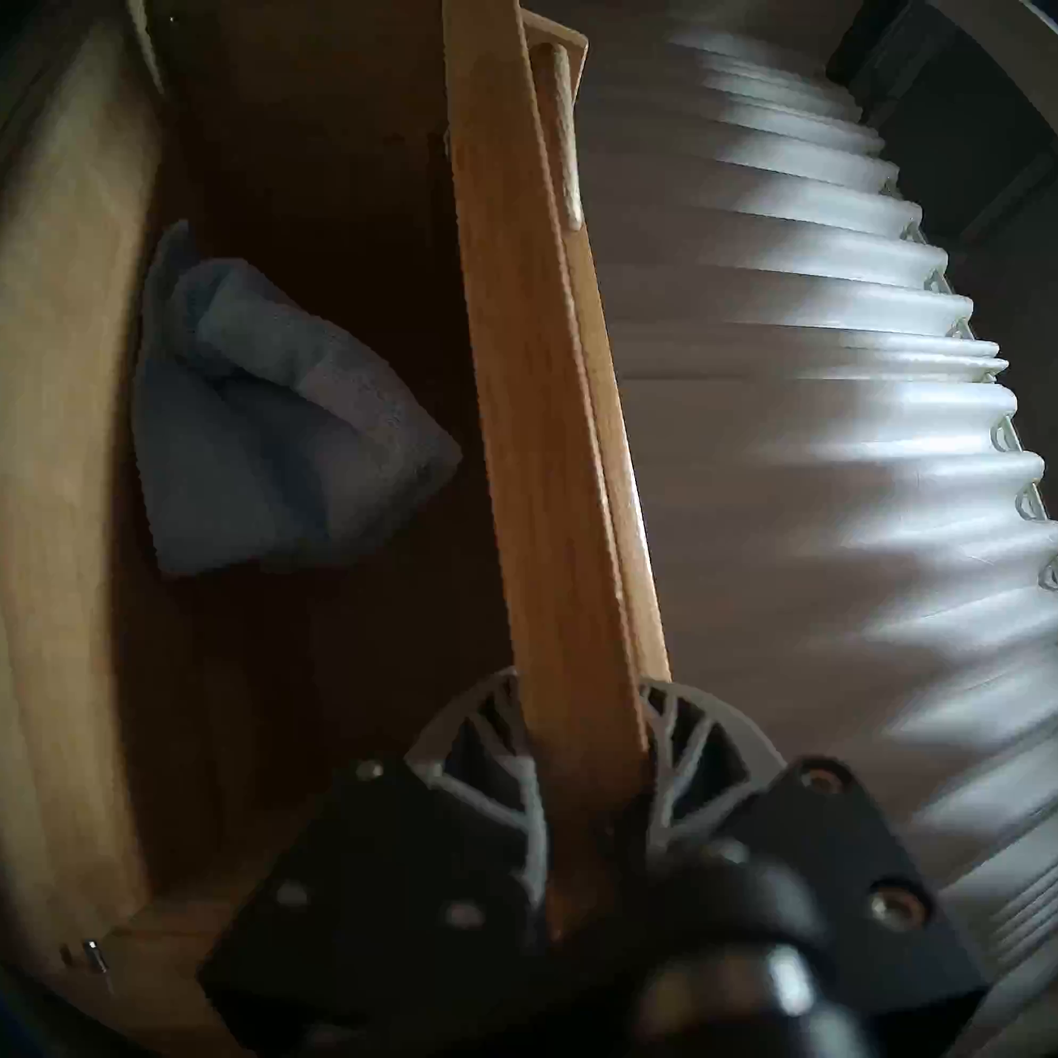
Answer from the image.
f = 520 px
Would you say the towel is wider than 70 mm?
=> yes
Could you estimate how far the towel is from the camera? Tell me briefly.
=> In this image, the depth of the towel is roughly 231 mm.
